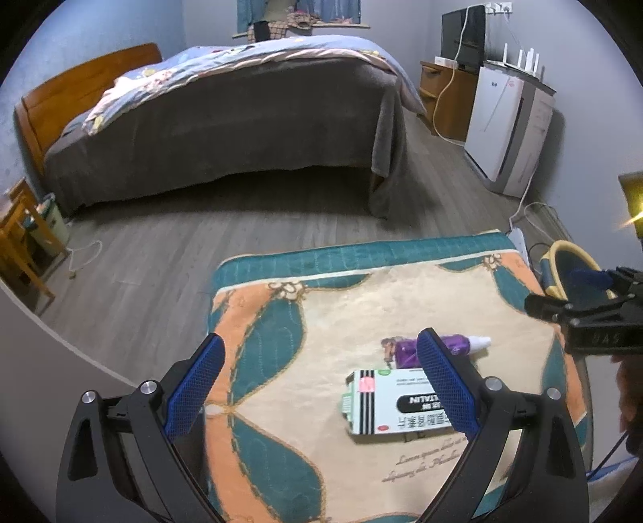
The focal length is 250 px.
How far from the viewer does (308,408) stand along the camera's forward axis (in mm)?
229

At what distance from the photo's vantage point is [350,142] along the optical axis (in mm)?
647

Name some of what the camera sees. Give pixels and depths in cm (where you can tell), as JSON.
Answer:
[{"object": "bottle", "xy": [454, 344]}, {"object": "box", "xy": [381, 402], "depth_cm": 21.5}, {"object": "patterned cloth", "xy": [402, 297], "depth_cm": 31.3}]

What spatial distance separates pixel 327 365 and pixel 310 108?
0.643m

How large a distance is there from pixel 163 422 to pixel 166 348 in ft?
1.894

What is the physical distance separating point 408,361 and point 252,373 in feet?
0.563

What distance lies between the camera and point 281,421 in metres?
0.219

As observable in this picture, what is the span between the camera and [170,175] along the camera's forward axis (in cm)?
77.8

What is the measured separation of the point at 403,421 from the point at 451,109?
65.04 inches

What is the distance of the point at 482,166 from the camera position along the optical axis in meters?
0.947

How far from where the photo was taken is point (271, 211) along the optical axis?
807mm

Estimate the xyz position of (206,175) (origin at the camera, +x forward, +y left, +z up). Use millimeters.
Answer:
(773, 413, 323)

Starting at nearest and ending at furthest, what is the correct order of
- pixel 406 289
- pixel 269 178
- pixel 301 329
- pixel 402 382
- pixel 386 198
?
1. pixel 402 382
2. pixel 301 329
3. pixel 406 289
4. pixel 386 198
5. pixel 269 178

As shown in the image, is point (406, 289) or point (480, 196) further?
point (480, 196)

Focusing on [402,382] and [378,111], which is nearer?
[402,382]

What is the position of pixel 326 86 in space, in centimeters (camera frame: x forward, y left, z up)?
(54.5, -1.1, 48.8)

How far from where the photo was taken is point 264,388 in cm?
24.2

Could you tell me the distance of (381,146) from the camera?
60.9cm
